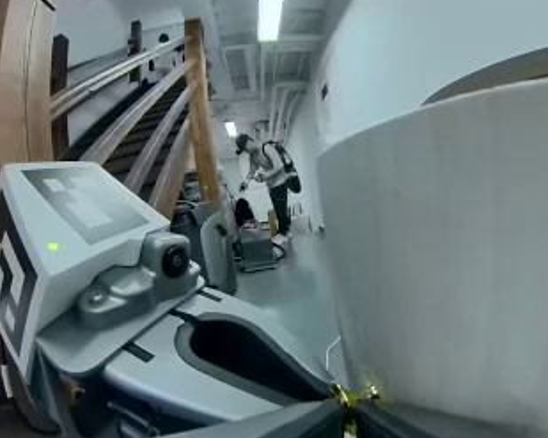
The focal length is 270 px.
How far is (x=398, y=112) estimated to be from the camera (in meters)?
1.563

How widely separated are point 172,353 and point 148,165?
1.170 metres

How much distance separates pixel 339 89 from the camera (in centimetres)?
258.0

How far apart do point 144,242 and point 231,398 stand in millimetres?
99

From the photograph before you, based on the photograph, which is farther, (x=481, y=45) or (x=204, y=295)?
(x=481, y=45)

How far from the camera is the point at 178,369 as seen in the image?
11.0 cm

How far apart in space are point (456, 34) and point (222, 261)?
1902 millimetres

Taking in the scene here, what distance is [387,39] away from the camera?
1.524 metres

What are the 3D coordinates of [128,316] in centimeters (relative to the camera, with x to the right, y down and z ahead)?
(-7.6, 4.6, 12.8)

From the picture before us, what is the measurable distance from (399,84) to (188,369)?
5.967ft

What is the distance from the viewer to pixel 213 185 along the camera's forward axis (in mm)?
2440

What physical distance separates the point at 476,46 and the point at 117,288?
129.3cm

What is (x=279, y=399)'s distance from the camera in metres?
0.104

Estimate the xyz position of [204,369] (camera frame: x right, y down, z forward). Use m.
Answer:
(-0.035, 0.068, 0.113)

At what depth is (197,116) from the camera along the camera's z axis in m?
2.381

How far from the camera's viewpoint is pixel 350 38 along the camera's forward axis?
2.105 metres

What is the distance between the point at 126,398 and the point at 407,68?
178.5cm

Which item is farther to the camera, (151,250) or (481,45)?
(481,45)

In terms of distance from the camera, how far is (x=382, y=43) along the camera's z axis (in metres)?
1.600

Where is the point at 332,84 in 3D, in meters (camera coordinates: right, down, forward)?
(0.564, -1.458, 2.762)
